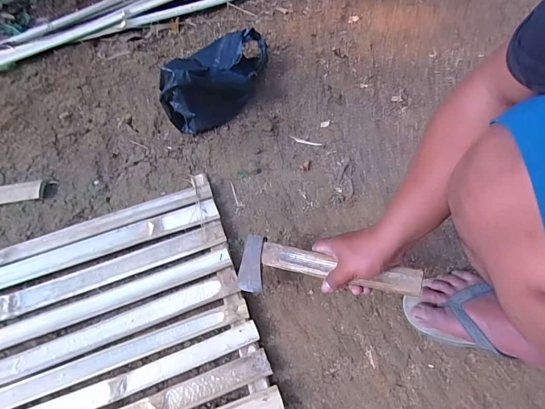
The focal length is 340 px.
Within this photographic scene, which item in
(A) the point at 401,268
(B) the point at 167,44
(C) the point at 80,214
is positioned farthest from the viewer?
(B) the point at 167,44

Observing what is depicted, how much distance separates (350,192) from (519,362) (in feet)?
1.222

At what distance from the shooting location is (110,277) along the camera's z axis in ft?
1.986

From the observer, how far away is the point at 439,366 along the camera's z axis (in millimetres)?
511

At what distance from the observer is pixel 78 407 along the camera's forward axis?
500 millimetres

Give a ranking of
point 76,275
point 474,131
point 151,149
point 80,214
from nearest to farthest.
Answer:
point 474,131 < point 76,275 < point 80,214 < point 151,149

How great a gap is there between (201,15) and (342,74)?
48.7cm

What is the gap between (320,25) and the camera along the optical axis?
93.1 cm

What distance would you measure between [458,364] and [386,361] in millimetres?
106

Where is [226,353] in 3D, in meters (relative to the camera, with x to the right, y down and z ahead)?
(-0.070, 0.229, 0.523)

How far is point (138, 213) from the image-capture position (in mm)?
663

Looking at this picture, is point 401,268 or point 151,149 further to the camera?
point 151,149

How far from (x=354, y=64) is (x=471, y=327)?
65.0cm

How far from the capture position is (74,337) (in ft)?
1.803

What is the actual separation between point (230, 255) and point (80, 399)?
12.09 inches

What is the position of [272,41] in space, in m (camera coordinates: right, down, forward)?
(0.001, -0.435, 0.910)

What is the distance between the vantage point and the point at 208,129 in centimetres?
77.1

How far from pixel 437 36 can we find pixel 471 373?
80.1 cm

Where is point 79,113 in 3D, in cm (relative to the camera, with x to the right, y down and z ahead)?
(-48.0, -22.7, 84.7)

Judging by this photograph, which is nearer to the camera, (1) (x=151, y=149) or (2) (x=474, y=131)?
(2) (x=474, y=131)

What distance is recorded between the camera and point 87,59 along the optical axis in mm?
951

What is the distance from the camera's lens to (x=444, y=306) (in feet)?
1.715

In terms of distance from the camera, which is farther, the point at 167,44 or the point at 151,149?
the point at 167,44
